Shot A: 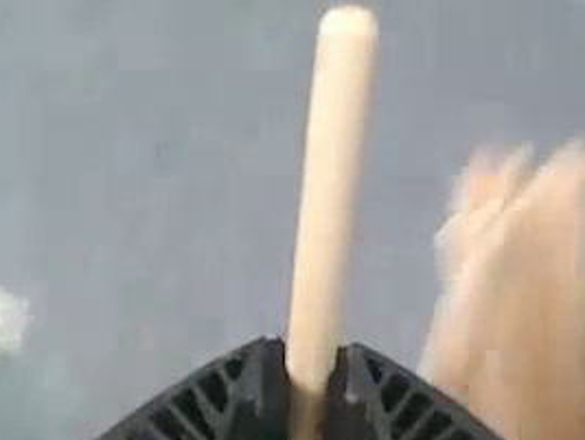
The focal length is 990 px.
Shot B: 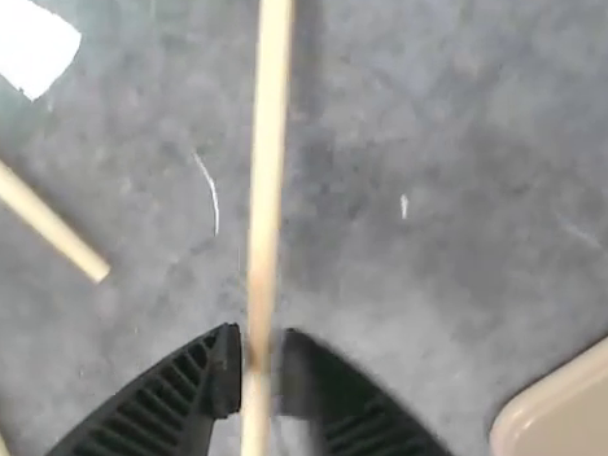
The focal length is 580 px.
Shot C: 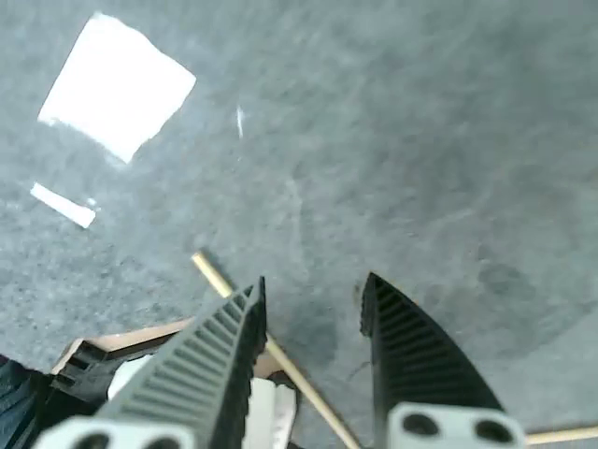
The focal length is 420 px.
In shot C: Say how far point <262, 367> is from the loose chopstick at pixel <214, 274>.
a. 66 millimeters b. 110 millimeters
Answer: a
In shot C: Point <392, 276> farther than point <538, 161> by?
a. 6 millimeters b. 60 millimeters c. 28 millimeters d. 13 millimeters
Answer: c
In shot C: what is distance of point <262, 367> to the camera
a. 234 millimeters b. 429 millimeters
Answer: a
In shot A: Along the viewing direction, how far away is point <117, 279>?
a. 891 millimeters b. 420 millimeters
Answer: b
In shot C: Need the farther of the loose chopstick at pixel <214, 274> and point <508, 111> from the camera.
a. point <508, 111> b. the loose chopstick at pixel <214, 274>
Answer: b
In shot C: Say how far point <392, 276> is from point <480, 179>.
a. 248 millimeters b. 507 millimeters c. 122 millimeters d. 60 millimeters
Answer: d
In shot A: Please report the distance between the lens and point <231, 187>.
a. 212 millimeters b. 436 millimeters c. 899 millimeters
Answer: b
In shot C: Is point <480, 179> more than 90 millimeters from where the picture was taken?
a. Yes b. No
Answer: a
